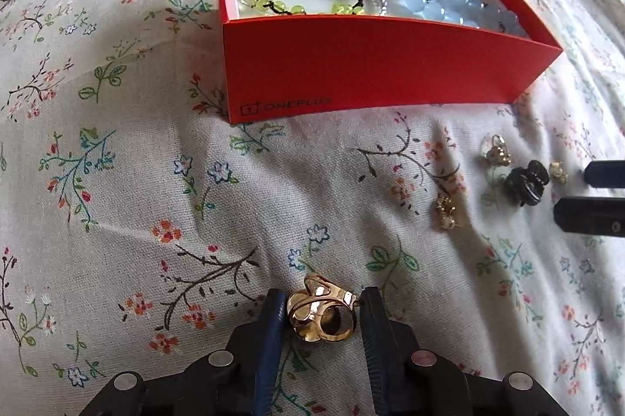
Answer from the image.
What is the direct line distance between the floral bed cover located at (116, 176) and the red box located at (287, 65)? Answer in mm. 84 mm.
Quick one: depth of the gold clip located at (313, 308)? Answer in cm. 11.0 cm.
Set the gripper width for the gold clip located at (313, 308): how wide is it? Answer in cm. 2.7 cm.
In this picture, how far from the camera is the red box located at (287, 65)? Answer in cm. 10.8 cm.
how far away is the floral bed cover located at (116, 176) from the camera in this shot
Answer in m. 0.112 m.
